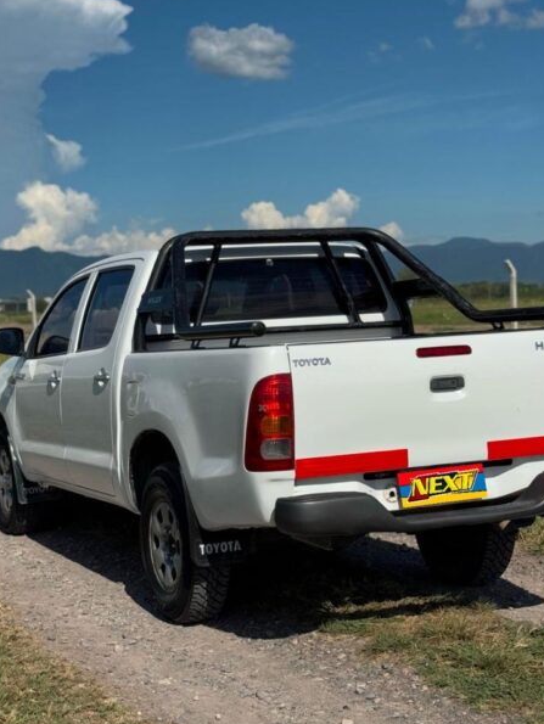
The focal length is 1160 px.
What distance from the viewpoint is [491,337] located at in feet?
17.7

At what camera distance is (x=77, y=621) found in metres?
6.16

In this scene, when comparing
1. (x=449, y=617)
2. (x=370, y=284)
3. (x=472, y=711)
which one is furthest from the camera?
(x=370, y=284)

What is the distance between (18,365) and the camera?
8334 mm

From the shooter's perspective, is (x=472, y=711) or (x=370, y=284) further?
(x=370, y=284)

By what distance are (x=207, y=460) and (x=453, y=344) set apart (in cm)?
125

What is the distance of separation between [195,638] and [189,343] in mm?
1729

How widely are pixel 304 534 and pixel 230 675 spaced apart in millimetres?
766

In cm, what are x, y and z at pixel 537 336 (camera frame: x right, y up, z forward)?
(125, 12, 548)

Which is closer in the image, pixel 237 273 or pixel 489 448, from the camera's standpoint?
pixel 489 448

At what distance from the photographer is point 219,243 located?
6.56 metres

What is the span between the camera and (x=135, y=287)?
6.58 metres

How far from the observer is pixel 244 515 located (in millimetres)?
5185

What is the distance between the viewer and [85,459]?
6.99 metres

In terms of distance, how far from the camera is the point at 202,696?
4.95 metres

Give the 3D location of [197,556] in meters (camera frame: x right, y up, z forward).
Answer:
(-0.36, -0.94, 5.61)

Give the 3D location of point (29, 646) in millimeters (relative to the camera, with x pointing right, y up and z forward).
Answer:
(-1179, -1386, 5609)

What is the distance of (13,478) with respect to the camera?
844 cm

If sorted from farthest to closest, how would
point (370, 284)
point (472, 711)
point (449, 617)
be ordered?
point (370, 284)
point (449, 617)
point (472, 711)

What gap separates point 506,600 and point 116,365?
2504 millimetres

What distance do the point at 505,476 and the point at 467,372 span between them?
567 millimetres

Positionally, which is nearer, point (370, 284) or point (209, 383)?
point (209, 383)

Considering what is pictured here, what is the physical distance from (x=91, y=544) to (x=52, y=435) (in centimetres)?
97
